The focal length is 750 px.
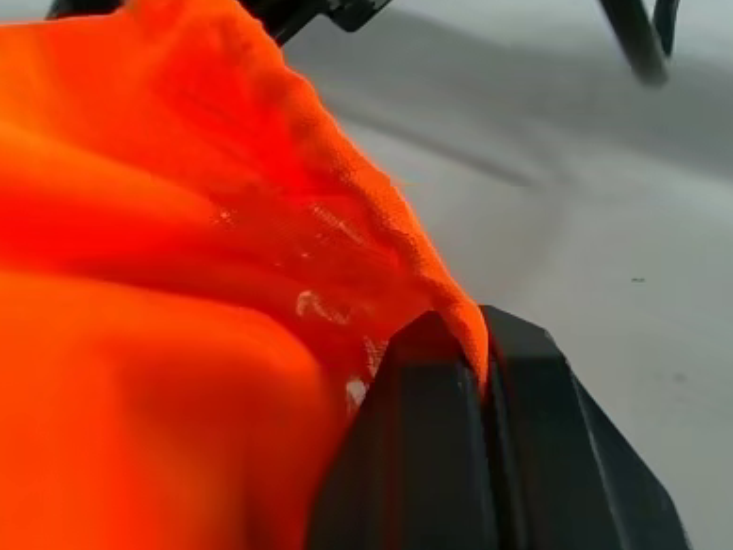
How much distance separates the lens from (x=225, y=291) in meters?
0.10

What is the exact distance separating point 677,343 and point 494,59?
11.6 cm

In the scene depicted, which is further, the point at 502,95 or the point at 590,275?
the point at 502,95

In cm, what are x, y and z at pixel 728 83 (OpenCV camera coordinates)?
(11.3, -6.0, 22.8)

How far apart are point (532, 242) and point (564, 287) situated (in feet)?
0.05

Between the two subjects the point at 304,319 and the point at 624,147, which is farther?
the point at 624,147

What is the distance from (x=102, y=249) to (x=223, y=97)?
26 millimetres

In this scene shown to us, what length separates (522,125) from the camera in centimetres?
19.9

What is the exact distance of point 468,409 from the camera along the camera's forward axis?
0.07 metres

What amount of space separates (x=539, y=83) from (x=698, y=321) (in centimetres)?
9.6

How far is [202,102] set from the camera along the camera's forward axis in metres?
0.10

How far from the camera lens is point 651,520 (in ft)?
0.20

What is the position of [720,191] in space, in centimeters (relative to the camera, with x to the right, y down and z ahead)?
(8.9, -2.1, 18.4)

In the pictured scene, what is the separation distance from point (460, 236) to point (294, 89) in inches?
3.10

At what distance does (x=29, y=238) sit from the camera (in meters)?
0.10

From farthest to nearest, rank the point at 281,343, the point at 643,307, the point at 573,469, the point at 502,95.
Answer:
the point at 502,95
the point at 643,307
the point at 281,343
the point at 573,469

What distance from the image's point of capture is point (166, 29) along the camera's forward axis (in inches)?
3.95

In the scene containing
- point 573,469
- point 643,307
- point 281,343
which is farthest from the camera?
point 643,307

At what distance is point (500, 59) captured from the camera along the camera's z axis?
0.738 ft

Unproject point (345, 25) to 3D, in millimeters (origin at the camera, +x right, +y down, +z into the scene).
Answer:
(-5, -60, 179)

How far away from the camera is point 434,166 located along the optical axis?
182mm

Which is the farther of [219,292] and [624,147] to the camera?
[624,147]

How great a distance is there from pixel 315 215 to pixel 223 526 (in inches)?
1.54
